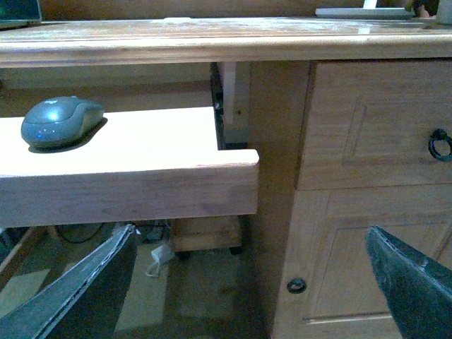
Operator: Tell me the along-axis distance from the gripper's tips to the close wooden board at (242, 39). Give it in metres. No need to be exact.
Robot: 0.28 m
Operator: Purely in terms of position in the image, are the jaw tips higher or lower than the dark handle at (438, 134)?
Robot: lower
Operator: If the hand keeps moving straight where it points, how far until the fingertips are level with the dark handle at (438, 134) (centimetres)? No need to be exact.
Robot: 30 cm
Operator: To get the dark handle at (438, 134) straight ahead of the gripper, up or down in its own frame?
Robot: down
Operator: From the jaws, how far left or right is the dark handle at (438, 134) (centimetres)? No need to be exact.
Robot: 30 cm to the right
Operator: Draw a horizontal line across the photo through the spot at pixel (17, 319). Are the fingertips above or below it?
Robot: above
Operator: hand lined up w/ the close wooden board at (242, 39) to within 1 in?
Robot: no
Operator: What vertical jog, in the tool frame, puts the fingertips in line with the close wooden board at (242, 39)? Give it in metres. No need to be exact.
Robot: 0.04 m up
